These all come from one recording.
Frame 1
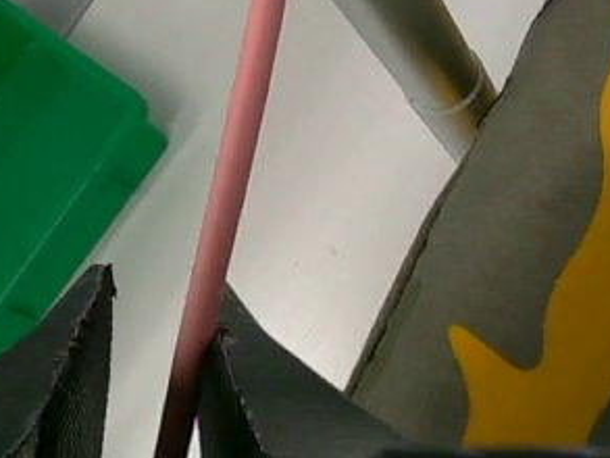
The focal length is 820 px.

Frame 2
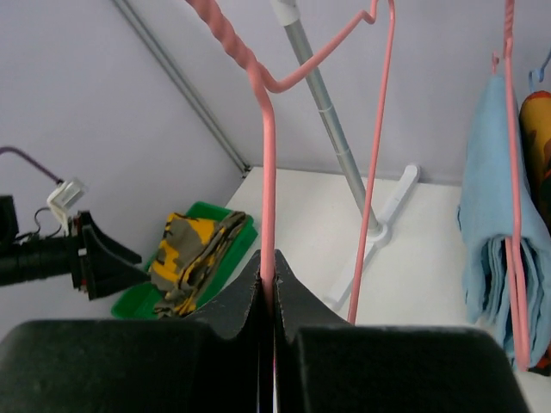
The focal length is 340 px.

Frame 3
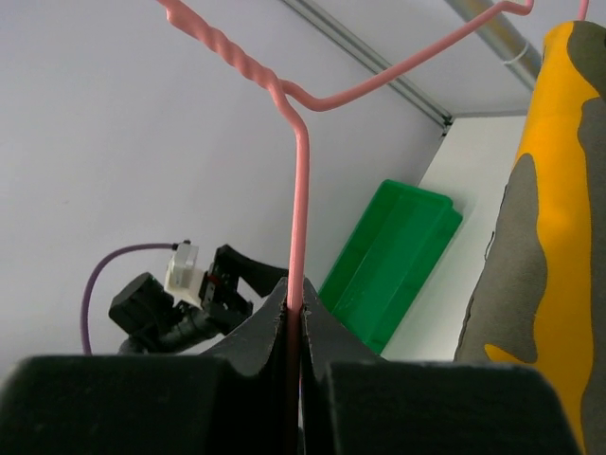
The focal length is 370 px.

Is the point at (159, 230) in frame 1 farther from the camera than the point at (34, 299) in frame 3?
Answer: No.
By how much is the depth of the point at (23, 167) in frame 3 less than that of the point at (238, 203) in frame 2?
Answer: 29.9 cm.
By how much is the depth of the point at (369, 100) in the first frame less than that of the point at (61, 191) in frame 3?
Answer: 15.8 cm.
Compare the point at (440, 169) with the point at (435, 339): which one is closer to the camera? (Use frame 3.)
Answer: The point at (435, 339).
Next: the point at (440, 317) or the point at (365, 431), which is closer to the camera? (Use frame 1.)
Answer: The point at (365, 431).
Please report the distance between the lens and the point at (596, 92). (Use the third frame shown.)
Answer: 17.4 cm.
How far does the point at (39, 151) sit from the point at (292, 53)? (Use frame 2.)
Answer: 56.3 cm.
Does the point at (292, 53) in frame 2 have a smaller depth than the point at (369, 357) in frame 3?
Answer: No.
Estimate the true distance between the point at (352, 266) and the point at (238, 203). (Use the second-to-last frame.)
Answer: 43.4 cm.
